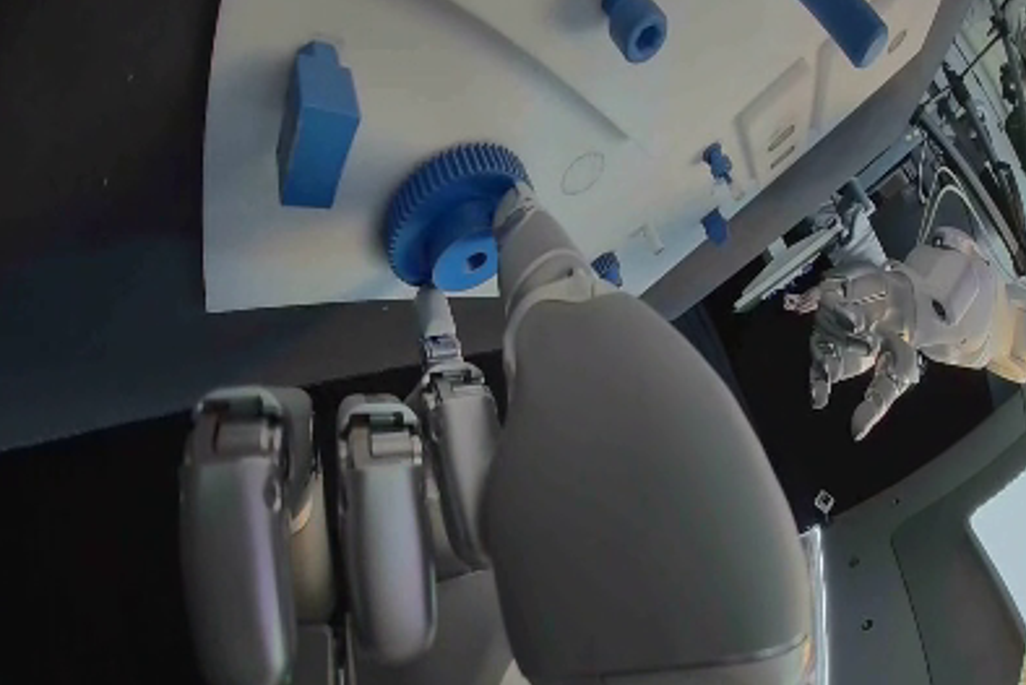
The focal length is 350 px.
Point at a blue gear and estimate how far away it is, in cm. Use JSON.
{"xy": [449, 214], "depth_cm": 11.3}
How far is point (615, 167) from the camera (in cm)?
15.8
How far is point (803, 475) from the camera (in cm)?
202.9
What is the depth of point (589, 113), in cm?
12.0
